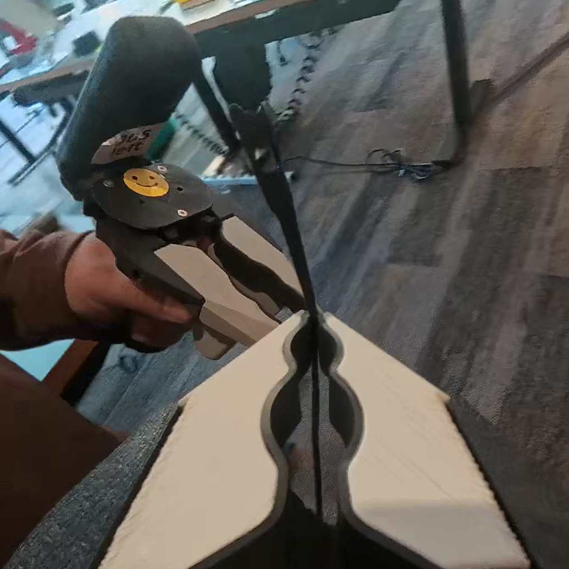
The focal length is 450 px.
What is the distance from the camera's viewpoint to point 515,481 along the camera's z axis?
7.0 centimetres

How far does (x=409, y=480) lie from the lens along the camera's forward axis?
0.07 meters

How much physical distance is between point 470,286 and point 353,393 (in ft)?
4.59

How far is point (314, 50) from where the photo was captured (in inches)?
125.69

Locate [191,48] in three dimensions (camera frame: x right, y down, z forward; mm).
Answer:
(-42, -108, 243)

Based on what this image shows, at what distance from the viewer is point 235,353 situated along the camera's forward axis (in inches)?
60.64

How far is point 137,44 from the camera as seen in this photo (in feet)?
0.74

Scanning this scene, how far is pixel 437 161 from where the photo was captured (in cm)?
181.7

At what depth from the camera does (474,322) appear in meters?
1.27

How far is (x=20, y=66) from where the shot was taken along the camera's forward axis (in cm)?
281.0

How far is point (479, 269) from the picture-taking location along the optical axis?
140.5 cm

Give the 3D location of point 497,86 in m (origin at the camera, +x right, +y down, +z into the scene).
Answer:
(0.939, -0.822, 2.055)

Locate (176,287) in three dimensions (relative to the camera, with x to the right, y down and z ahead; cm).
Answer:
(-5.4, 0.5, 24.0)
